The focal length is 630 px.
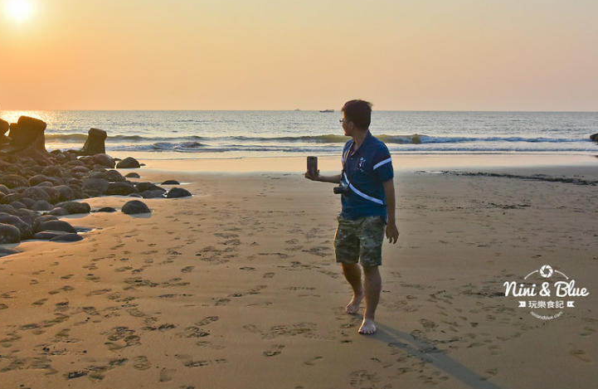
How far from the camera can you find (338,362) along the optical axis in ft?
13.6

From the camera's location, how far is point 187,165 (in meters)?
23.7

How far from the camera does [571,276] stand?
20.6 ft

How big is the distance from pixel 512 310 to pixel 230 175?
13.8m

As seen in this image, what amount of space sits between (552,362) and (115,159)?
2348cm

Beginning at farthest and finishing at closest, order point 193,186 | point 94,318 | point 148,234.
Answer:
point 193,186
point 148,234
point 94,318

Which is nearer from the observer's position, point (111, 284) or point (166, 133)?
point (111, 284)

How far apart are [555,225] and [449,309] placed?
4746mm

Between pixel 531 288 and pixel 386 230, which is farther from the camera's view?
pixel 531 288

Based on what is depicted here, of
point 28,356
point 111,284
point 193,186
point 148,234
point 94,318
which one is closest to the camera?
point 28,356

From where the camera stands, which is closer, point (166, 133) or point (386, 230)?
point (386, 230)

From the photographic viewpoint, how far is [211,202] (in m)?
12.1

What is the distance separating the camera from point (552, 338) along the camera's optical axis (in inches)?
179

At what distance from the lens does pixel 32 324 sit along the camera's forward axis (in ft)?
15.8

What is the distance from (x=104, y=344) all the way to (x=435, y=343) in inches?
91.1

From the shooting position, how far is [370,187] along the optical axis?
4790 mm

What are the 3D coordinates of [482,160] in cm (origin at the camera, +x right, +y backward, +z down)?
(751, -2600, -140)

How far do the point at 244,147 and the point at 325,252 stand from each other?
3025cm

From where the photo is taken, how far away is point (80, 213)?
1067cm

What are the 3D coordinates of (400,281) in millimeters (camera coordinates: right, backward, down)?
(978, -6151, 841)

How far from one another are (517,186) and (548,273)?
29.3 ft

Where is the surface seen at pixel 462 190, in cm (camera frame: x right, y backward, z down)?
(361, -1403, -9)

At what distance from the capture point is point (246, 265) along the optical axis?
6.78 m
